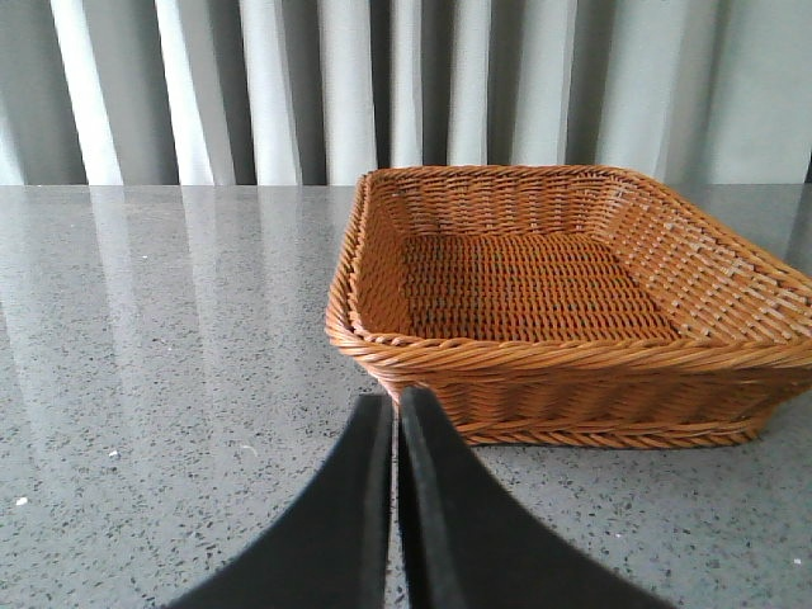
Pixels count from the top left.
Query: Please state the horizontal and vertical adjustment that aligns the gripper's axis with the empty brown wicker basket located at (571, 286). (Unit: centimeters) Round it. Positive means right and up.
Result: (+13, -9)
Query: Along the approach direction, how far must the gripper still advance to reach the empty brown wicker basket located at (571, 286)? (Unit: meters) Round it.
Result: 0.33
